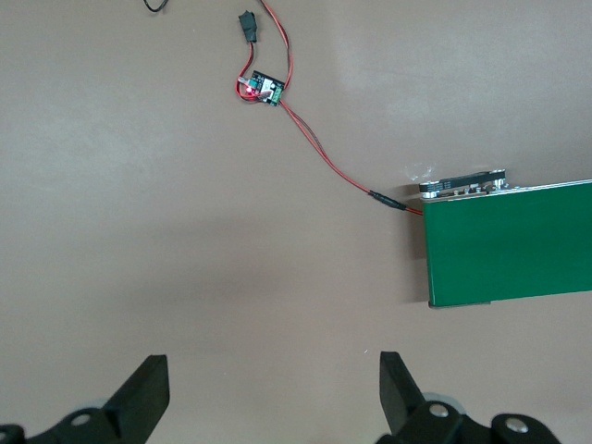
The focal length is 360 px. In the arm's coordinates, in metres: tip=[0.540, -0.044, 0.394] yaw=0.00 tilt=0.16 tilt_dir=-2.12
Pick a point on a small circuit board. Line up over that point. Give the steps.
Small circuit board: at (262, 83)
Going straight down, the gripper lands at: (314, 207)
Offset right in the picture: about -0.073 m
Offset up in the picture: about 0.183 m
Picture right, in the arm's axes = (cos(yaw), sin(yaw)) = (cos(0.00), sin(0.00)) = (1.000, 0.000)
Picture up, in the arm's axes = (-sin(yaw), cos(yaw)) = (0.000, 1.000)
Move = offset right * picture right + offset up * picture up = -0.073 * (1.000, 0.000) + 0.183 * (0.000, 1.000) = (-0.073, 0.183) m
Target = tip + move = (0.540, -0.044) + (-0.073, 0.183) = (0.467, 0.139) m
Length of the move = sqrt((-0.073)^2 + 0.183^2) = 0.197 m
Lined up before moving (within 0.02 m)? 0.197 >= 0.02, so no
